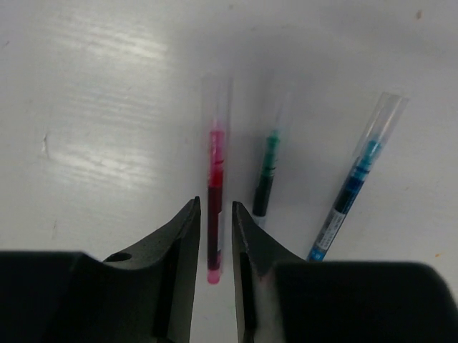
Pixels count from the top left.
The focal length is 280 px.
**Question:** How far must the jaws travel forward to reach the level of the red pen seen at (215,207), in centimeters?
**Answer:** Approximately 1.6 centimeters.

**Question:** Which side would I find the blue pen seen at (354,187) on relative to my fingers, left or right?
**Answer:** Going by the photo, right.

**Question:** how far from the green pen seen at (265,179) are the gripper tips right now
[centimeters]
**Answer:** My estimate: 4.2 centimeters.

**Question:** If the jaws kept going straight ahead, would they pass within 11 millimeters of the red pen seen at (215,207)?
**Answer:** No.

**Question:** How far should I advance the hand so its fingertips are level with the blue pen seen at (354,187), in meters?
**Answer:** The blue pen seen at (354,187): 0.030 meters.

